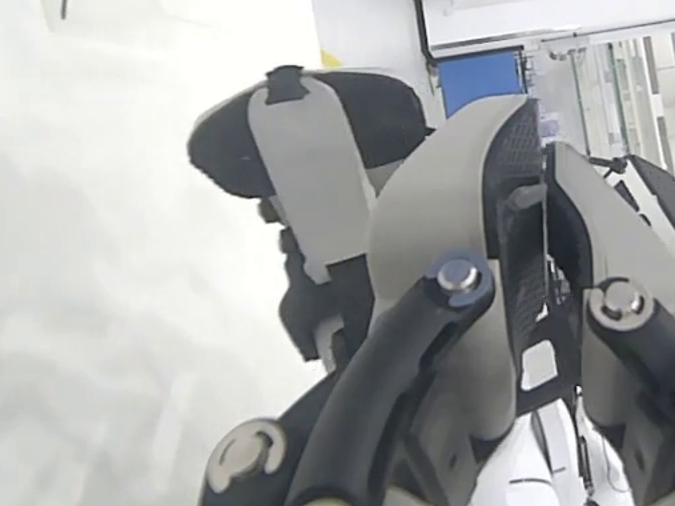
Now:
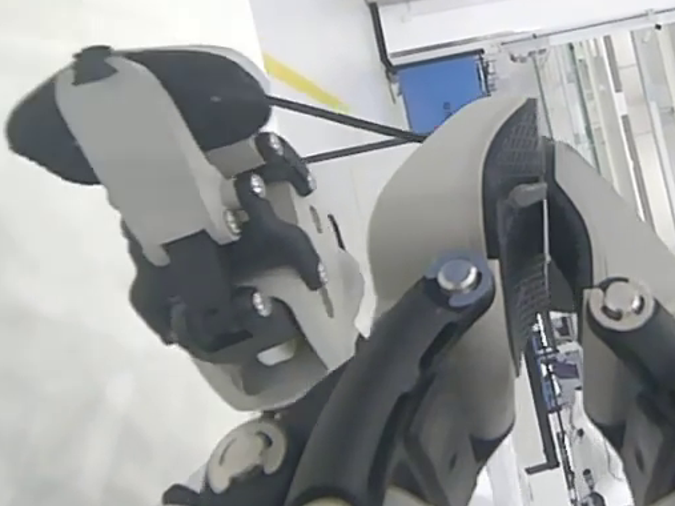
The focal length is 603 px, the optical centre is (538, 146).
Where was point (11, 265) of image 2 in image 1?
[93, 266]
